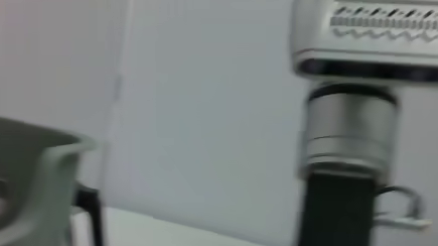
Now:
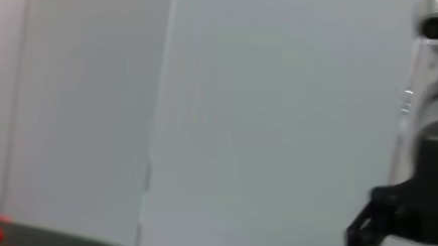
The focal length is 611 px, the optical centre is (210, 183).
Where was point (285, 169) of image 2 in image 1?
[262, 83]
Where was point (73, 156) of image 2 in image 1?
[35, 56]
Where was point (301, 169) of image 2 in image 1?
[278, 83]
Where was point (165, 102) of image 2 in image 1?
[137, 6]
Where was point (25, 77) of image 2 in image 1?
out of view
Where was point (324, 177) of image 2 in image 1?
[302, 92]
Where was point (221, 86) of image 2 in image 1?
out of view
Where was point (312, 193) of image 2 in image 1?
[289, 108]
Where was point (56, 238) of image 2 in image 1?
[10, 127]
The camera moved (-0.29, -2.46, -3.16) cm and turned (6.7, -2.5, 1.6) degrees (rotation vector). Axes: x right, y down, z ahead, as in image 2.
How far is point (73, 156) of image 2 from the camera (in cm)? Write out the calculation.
In image 1: (35, 56)
Lens distortion: small
Corrected for the turn = (35, 56) rotated by (-6.7, 2.5, -1.6) degrees = (64, 135)
Parallax in y = 135 - 156 = -21 px
Pixels from centre = 135 - 183 = -48 px
Depth = (focal length * move down - pixels from centre * move ahead) / parallax = (611 * (-2.46) - (-48) * (-3.16)) / (-21) = (-1503.06 - 151.68) / (-21) = -1654.74 / (-21) = 78.8 cm
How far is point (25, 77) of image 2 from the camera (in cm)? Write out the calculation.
In image 1: out of view, so can't triangulate
Depth ~ 66.9 cm
